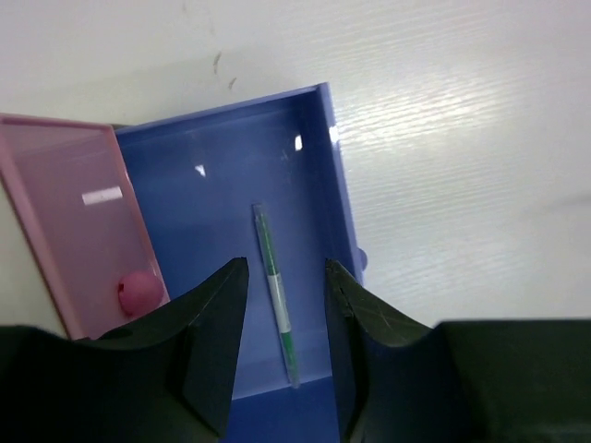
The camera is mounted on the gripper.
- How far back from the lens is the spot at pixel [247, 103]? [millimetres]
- Depth: 188mm.
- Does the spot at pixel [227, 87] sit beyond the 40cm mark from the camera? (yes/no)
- No.
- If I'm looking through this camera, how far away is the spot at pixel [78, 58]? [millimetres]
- That's 238mm.
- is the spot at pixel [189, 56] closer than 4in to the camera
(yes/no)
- No.
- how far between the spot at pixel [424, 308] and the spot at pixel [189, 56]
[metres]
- Around 0.260m, point to point.
